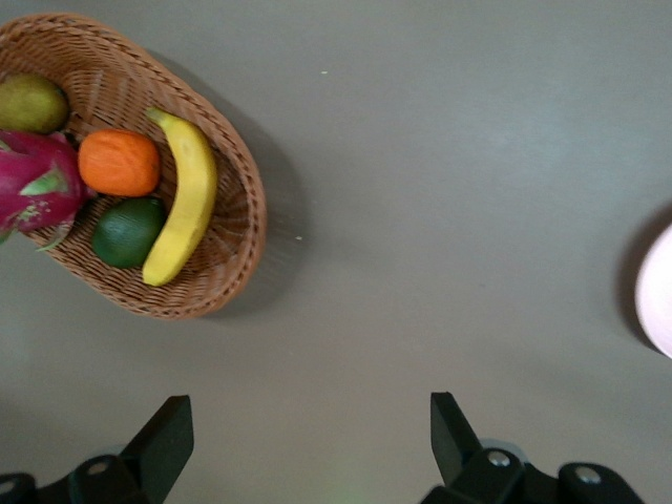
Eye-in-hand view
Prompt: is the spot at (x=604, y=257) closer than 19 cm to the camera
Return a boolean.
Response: false

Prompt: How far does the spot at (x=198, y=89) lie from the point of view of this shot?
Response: Around 44.0 cm.

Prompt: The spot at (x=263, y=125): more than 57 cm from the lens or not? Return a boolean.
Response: false

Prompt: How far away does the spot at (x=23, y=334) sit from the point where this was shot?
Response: 55.8 cm, roughly.

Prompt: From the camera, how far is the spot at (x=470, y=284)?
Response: Close to 45.6 cm.

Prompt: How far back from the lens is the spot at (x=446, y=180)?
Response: It's roughly 43.1 cm from the lens.

